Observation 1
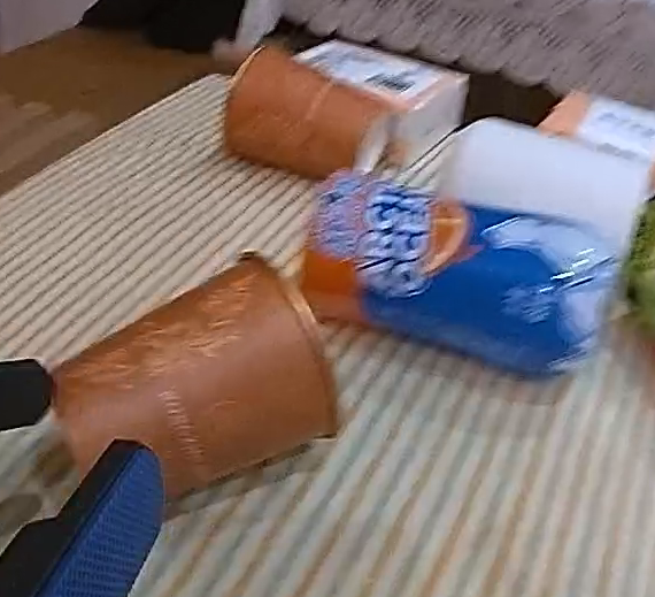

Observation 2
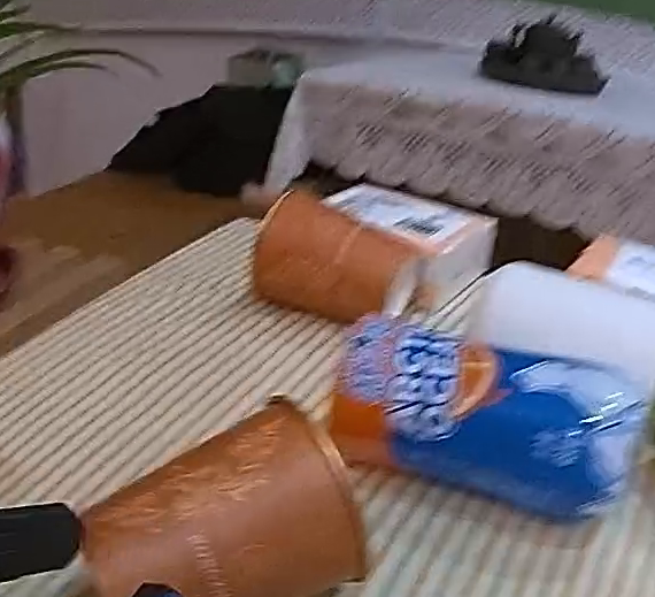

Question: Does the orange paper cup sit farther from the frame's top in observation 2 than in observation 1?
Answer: yes

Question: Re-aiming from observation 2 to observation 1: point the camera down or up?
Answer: down

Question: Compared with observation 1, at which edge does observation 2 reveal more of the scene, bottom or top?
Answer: top

